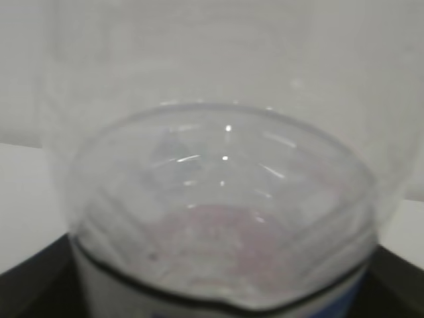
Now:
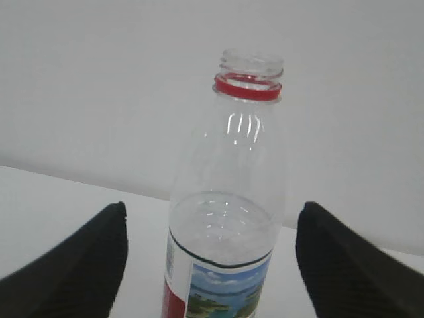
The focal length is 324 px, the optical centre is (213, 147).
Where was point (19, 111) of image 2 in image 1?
out of view
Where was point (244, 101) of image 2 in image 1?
moved
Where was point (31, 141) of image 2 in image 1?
out of view
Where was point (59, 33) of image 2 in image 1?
out of view
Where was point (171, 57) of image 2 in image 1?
out of view
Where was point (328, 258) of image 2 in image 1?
on the gripper
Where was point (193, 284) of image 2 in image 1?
out of view
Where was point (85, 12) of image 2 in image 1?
out of view
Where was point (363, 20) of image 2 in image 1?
out of view
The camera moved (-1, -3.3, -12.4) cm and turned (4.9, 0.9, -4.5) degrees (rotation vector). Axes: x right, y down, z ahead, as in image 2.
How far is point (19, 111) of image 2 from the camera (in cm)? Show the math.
In image 1: out of view, so can't triangulate
Depth by eye ≈ 41.8 cm
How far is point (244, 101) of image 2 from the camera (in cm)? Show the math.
In image 1: it moved, so can't triangulate
Depth by eye ≈ 14.3 cm
